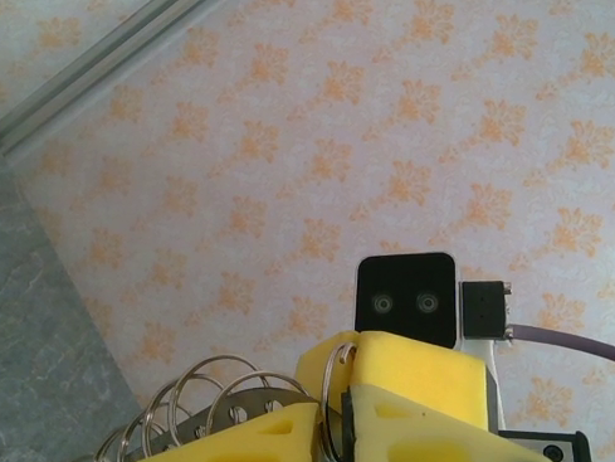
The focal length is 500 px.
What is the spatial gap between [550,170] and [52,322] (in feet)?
1.857

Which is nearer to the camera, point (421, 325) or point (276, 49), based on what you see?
point (421, 325)

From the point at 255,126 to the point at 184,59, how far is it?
13.0 cm

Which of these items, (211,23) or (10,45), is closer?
(10,45)

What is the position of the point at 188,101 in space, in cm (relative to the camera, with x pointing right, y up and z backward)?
(-15.0, 16.3, -62.8)

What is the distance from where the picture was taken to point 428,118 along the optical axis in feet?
1.829

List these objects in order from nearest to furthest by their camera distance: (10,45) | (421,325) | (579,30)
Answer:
(421,325) < (579,30) < (10,45)

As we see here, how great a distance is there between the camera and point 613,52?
508 millimetres

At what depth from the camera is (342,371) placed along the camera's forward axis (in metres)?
0.103

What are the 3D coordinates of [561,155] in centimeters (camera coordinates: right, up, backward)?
(27.5, 8.2, -52.2)

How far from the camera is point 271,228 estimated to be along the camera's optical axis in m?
0.602

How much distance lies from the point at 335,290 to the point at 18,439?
33.8 cm

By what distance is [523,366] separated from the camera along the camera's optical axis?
0.532m

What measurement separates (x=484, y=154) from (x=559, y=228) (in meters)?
0.113

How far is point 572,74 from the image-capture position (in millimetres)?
518

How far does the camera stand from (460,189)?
0.549 m

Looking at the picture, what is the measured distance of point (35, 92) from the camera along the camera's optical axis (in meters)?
0.643

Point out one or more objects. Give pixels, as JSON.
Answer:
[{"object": "keyring", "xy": [201, 399]}]
